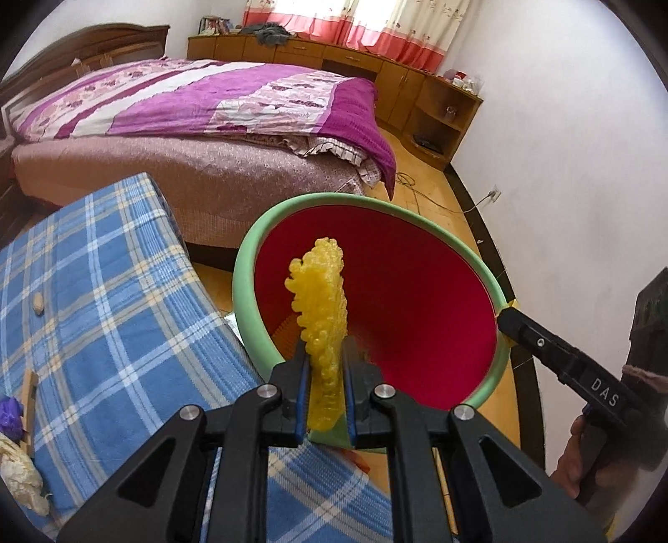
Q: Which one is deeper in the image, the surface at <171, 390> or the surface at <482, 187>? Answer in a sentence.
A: Depth comparison of the surface at <482, 187> and the surface at <171, 390>: the farther is the surface at <482, 187>.
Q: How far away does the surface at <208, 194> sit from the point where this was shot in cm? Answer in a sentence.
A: The distance between the lens and the surface at <208, 194> is 56.2 centimeters.
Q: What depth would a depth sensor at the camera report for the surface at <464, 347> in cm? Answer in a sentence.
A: The range from the camera to the surface at <464, 347> is 23.4 centimeters.
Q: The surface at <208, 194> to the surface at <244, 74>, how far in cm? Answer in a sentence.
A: The distance from the surface at <208, 194> to the surface at <244, 74> is 99.8 centimeters.
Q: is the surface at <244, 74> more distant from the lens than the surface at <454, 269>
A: yep
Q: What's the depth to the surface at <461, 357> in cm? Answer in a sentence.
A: The distance from the camera to the surface at <461, 357> is 22.7 centimeters.
